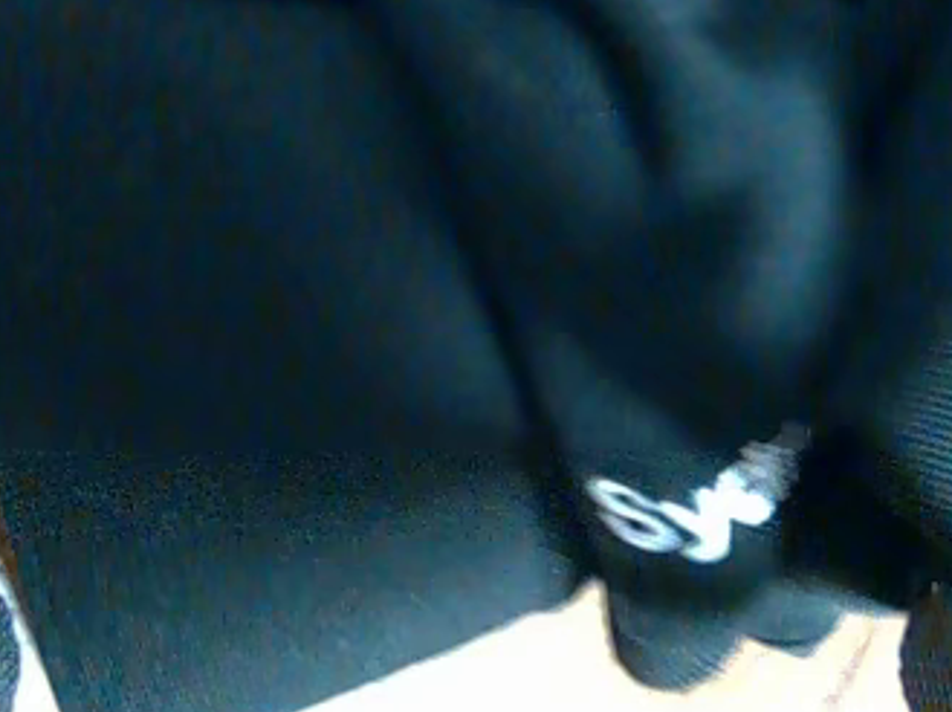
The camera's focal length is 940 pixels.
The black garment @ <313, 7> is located 7.9 centimeters from the end effector's fingertips.
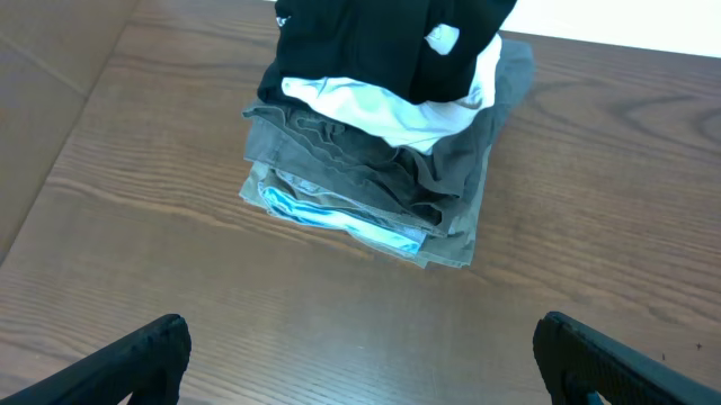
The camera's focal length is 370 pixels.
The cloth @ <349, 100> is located 30.5 centimeters from the end effector's fingertips.
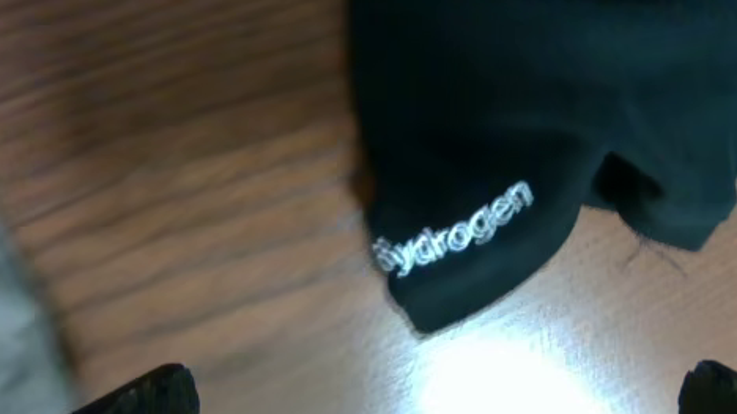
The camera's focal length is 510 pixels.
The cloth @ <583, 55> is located 11.1 centimeters from the end effector's fingertips.
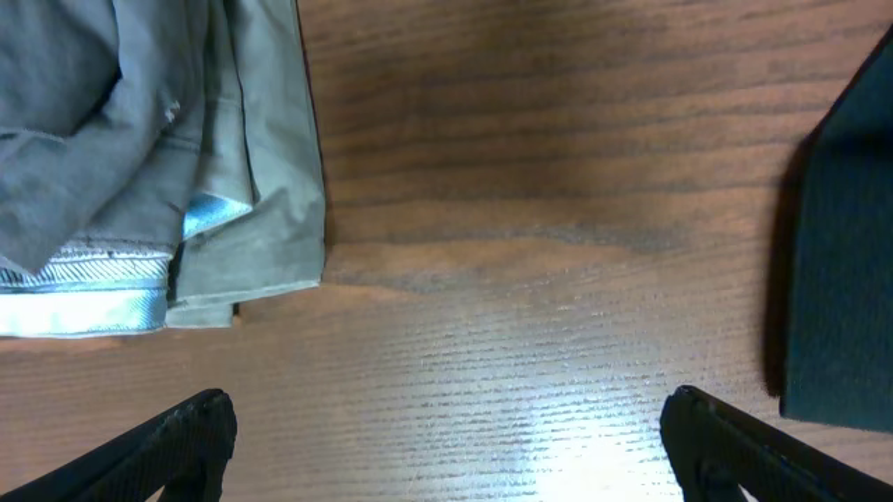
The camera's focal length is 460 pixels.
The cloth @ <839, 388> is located 15.5 centimeters from the end effector's fingertips.
